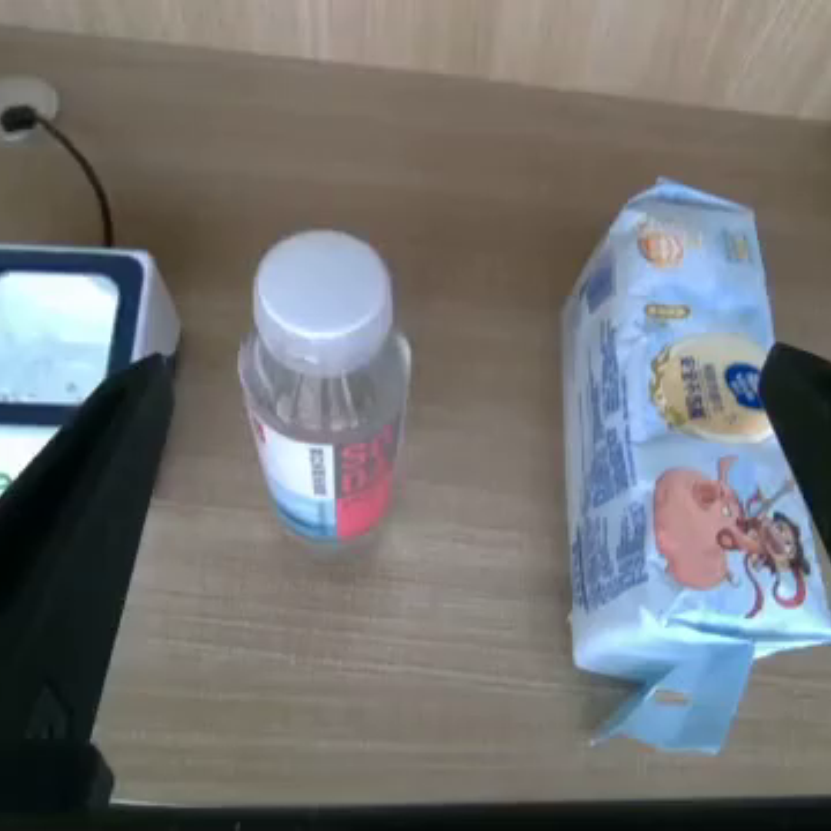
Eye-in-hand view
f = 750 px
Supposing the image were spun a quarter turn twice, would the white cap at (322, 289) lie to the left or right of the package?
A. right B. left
A. right
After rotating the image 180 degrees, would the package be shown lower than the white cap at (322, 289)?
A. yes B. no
B. no
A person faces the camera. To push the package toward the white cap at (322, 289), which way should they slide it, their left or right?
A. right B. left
A. right
